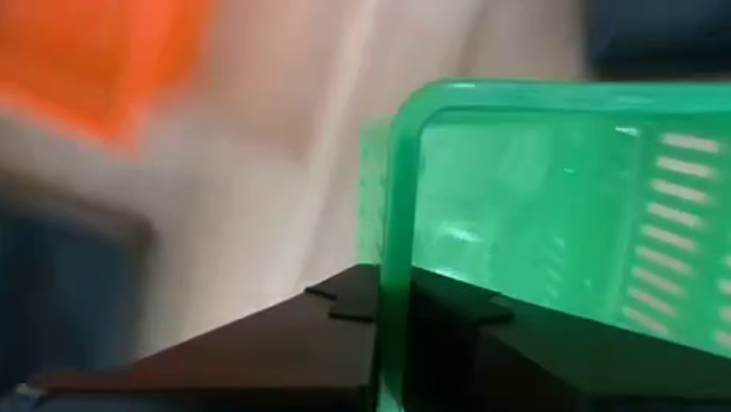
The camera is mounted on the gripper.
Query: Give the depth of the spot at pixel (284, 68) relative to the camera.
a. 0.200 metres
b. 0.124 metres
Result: a
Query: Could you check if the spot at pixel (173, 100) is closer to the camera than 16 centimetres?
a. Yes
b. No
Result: b
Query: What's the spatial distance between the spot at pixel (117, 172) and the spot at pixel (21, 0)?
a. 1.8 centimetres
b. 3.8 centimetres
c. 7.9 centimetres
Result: c
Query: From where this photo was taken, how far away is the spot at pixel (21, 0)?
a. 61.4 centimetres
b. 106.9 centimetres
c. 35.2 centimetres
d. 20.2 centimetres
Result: d
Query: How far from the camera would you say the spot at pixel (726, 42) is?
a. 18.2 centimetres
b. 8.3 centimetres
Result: a
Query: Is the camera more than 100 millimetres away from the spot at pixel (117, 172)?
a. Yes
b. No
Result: a
